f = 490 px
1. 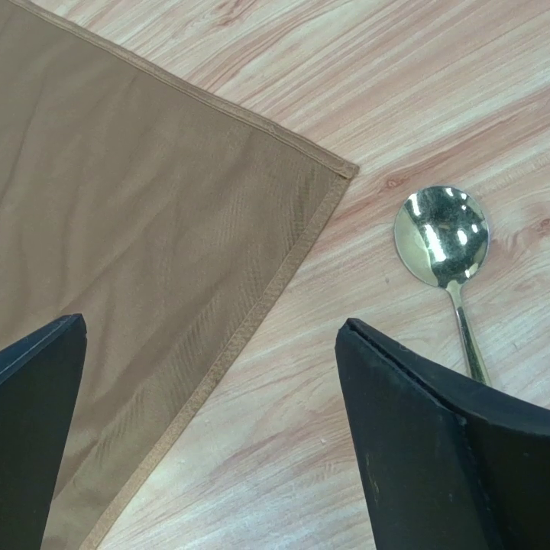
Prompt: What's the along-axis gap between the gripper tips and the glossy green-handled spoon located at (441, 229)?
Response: 3.3 inches.

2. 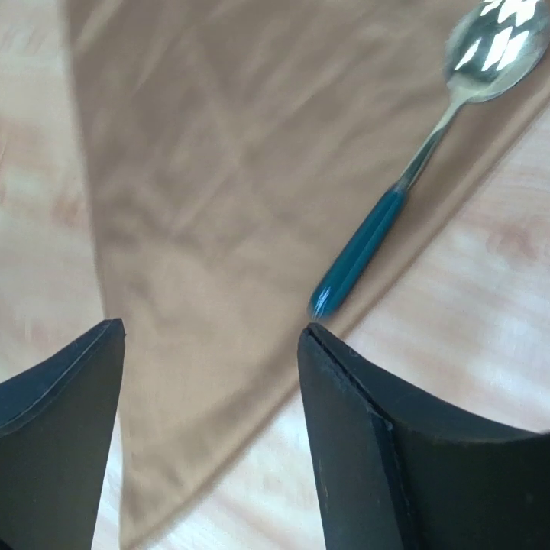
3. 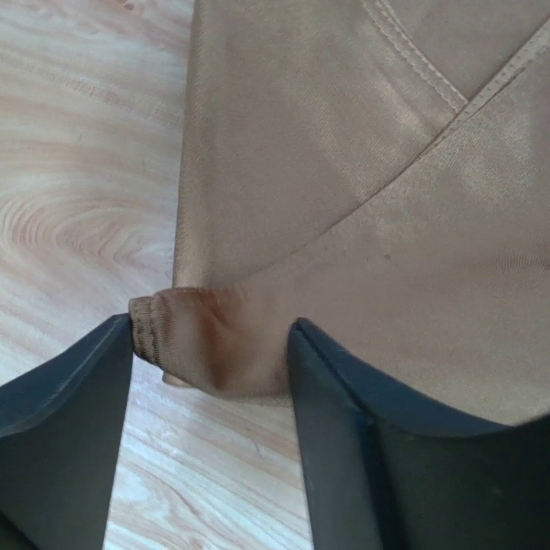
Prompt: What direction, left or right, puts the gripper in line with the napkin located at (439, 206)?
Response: Right.

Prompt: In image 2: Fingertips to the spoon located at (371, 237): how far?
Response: 6.2 inches.

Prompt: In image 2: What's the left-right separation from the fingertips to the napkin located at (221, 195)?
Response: Right 0.3 inches.

